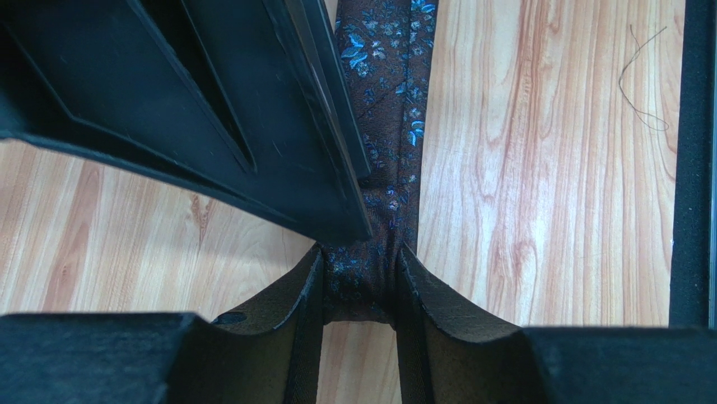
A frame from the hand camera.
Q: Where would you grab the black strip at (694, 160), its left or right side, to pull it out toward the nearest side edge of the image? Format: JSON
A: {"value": "right"}
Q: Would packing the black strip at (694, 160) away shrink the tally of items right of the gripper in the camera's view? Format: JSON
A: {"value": "yes"}
